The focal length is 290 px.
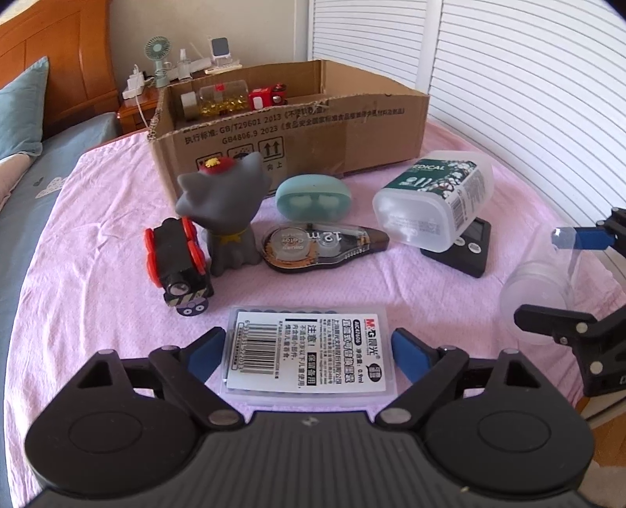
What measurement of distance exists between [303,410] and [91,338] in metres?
0.143

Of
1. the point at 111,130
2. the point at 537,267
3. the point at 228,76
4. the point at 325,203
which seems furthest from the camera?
the point at 111,130

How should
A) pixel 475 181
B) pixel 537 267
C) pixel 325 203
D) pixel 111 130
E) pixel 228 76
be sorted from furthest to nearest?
pixel 111 130 → pixel 228 76 → pixel 325 203 → pixel 475 181 → pixel 537 267

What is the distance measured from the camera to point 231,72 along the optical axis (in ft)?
1.121

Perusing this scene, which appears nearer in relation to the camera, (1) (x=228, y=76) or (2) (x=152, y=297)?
(2) (x=152, y=297)

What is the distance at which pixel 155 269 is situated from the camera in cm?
13.1

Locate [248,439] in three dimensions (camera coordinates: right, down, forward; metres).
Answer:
(-0.013, 0.037, 0.052)

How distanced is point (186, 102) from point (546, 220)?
0.451 meters

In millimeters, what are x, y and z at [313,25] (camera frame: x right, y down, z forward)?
(21, -1022, 950)

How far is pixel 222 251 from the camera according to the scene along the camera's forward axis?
0.177 meters

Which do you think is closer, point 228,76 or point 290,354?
point 290,354

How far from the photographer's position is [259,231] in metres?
0.211

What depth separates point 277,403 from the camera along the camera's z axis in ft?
0.414

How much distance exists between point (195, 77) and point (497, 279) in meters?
1.120

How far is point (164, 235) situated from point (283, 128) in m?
0.117

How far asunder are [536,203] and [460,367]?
28.7cm

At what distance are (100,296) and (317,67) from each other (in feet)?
1.402

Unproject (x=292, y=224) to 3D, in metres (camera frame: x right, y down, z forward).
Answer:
(-0.012, -0.026, 0.200)

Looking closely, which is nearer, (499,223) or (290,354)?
(290,354)

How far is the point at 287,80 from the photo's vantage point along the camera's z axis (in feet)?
1.255

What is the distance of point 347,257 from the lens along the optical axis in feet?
0.622

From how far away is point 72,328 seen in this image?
15.0 cm

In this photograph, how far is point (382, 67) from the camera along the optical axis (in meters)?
0.721
